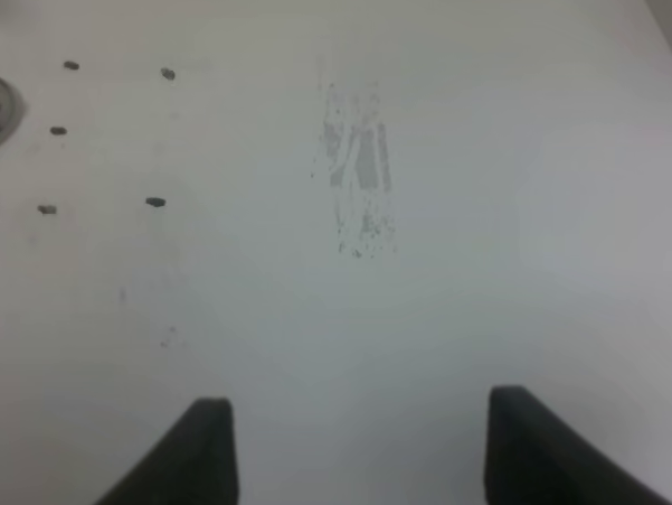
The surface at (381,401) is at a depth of 38 cm.
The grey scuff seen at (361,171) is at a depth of 48 cm.
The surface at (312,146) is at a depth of 49 cm.
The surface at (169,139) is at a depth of 49 cm.
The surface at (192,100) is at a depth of 52 cm.
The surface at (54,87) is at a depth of 52 cm.
